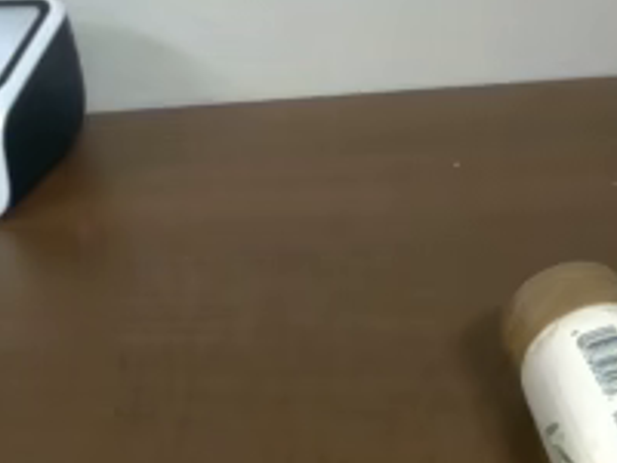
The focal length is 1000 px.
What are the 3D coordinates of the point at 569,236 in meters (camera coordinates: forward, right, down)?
(0.469, 0.117, 0.002)

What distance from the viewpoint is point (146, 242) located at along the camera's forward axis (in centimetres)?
50.1

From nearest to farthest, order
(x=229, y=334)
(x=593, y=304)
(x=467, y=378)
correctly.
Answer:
(x=593, y=304) → (x=467, y=378) → (x=229, y=334)

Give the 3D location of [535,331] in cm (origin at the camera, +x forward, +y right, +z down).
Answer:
(34.1, 7.4, 3.3)

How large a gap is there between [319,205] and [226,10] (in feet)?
0.56

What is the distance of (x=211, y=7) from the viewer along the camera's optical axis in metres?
0.62

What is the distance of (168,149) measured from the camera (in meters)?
0.59

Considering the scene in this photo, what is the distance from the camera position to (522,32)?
0.61 m

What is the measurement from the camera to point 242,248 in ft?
1.59

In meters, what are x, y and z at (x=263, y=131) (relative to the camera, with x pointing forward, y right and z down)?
(0.602, -0.028, -0.060)

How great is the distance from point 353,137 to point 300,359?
205 millimetres

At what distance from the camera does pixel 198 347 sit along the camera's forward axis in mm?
421

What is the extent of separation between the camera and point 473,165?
0.54 metres

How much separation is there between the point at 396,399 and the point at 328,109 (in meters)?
0.28

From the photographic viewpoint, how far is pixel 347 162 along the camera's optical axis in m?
0.55

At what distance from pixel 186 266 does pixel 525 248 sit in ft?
0.51

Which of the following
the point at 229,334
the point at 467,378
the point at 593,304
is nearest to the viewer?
the point at 593,304

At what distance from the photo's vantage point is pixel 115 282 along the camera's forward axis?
0.47 m

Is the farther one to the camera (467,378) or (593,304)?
(467,378)

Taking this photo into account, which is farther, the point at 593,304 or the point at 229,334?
the point at 229,334

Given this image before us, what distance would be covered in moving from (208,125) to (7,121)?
140 millimetres

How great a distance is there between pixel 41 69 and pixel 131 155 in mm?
76
